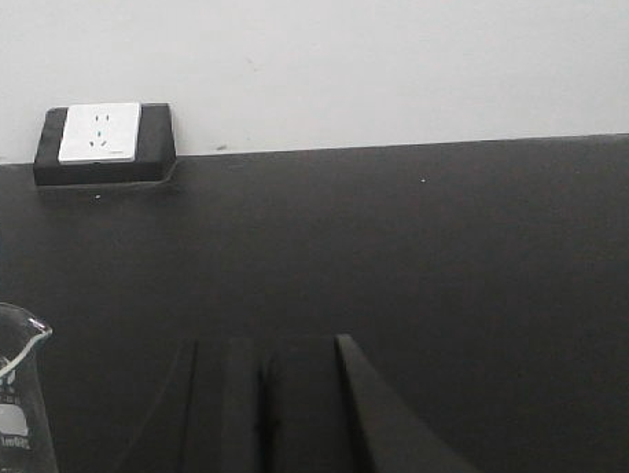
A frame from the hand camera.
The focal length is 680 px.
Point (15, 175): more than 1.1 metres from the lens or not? no
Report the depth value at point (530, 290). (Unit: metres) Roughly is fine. 0.50
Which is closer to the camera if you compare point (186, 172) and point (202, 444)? point (202, 444)
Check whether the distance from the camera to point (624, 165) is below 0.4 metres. no
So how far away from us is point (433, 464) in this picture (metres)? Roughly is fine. 0.08
